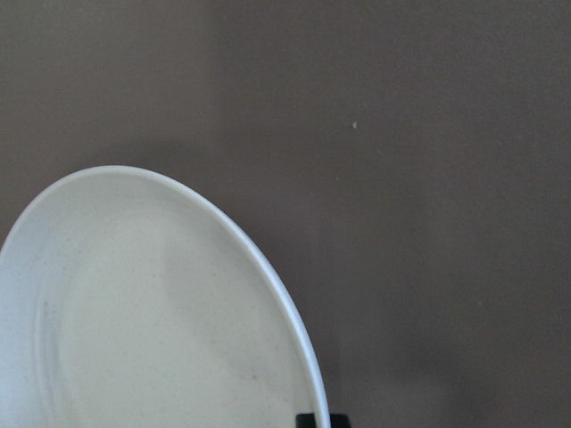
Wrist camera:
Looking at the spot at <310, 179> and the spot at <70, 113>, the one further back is the spot at <70, 113>.
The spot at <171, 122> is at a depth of 19.0 cm.
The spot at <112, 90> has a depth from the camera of 20.1 cm.
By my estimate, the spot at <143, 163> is 19.9 cm from the camera.
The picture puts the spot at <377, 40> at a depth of 15.4 cm.
